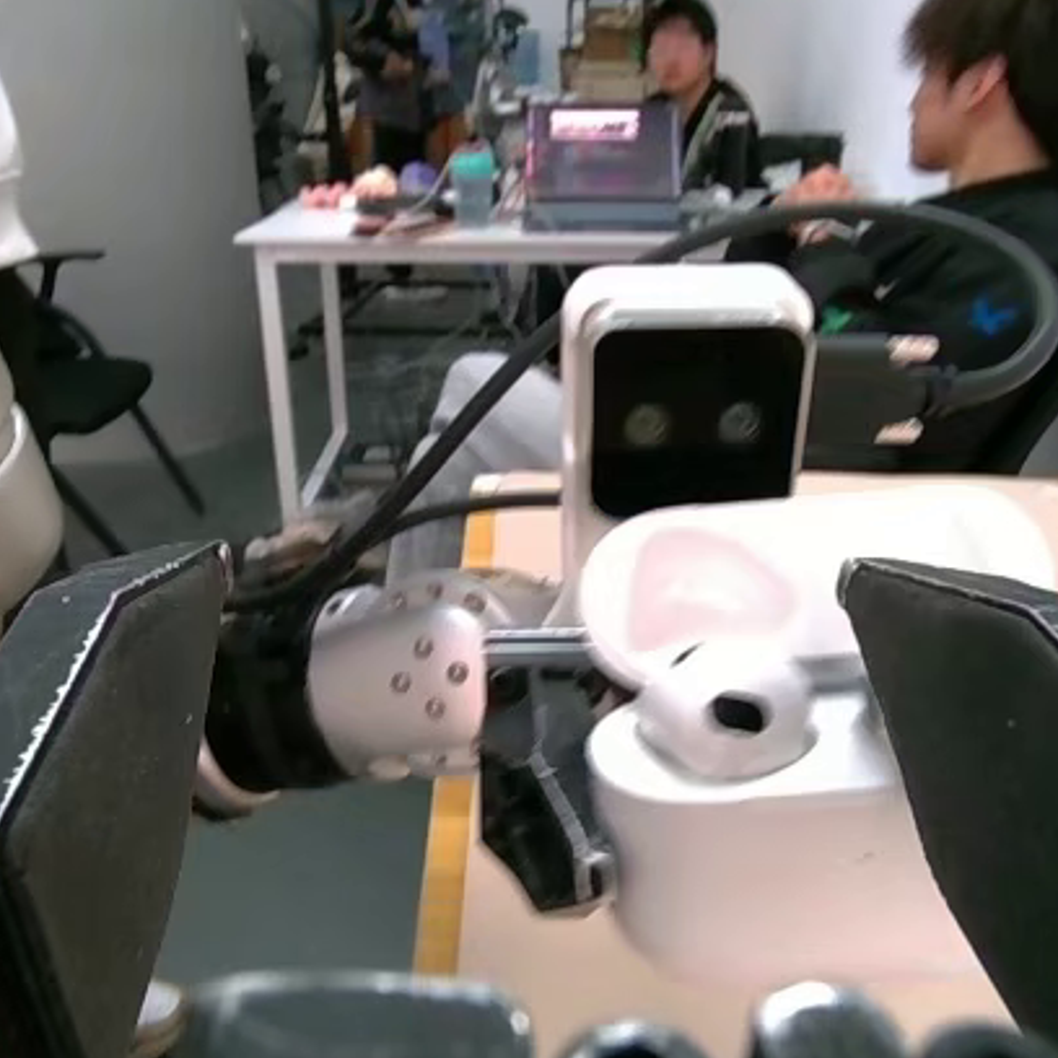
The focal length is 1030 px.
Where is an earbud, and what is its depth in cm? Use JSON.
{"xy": [724, 714], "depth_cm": 13.6}
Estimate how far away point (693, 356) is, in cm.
18.9
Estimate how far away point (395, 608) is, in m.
0.278
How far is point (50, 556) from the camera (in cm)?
31.3
